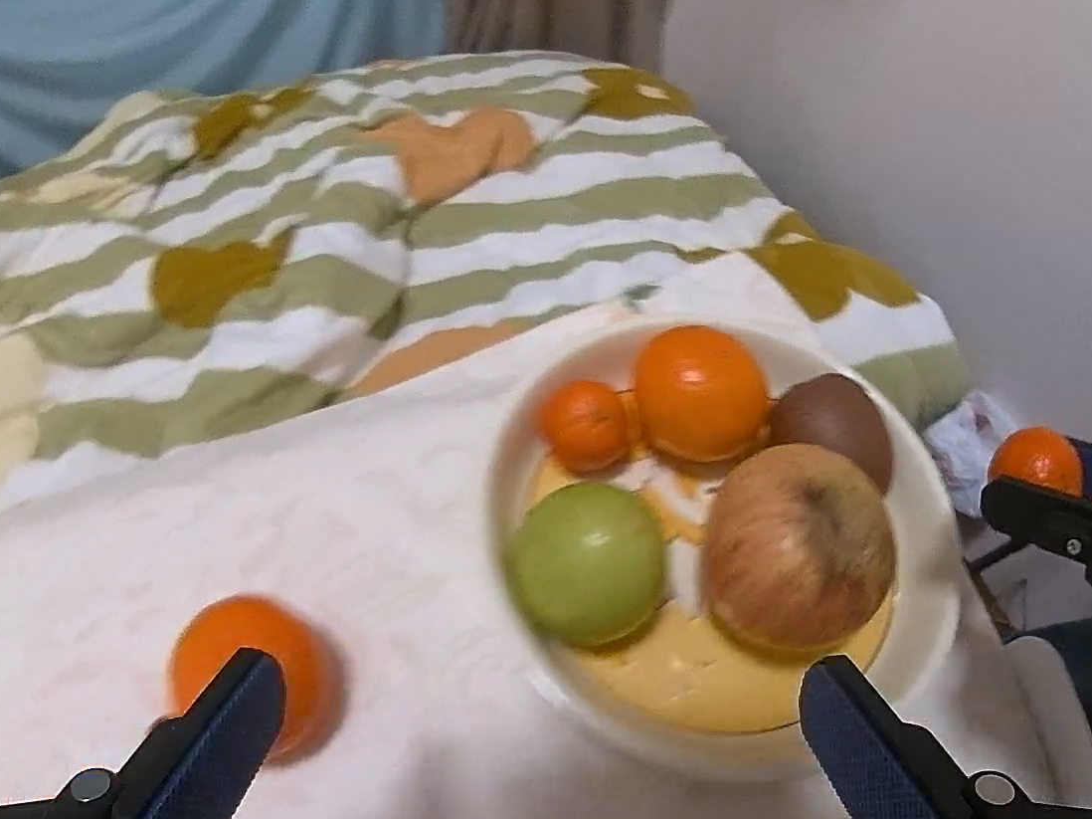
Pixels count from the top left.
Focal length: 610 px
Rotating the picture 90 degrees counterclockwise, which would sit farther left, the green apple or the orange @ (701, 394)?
the orange
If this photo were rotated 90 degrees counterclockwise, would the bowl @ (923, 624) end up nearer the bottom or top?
top
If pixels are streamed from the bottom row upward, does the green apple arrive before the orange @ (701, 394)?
yes
